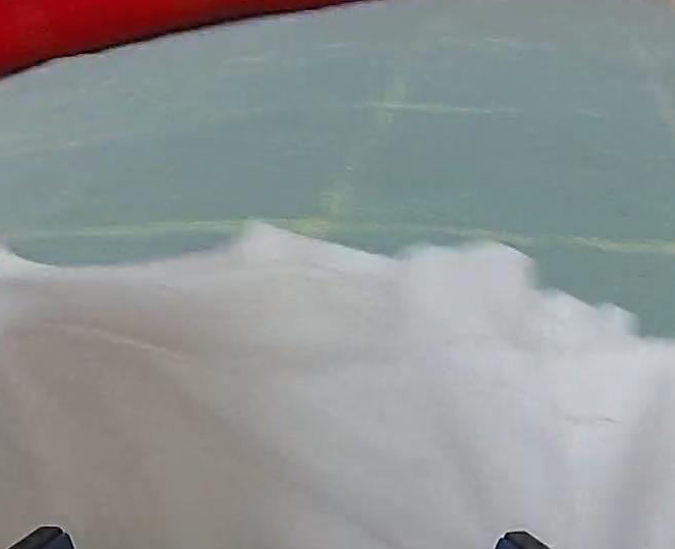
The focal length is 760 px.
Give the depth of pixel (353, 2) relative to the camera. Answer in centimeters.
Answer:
Maybe 67.2cm.
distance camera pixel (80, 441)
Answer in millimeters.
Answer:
186mm from the camera.
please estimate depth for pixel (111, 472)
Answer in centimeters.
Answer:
That's 17.5cm.
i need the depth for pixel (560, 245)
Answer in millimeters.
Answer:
I'd estimate 262mm.
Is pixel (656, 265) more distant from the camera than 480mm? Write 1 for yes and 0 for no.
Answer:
0
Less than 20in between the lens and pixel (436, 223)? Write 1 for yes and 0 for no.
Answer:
1
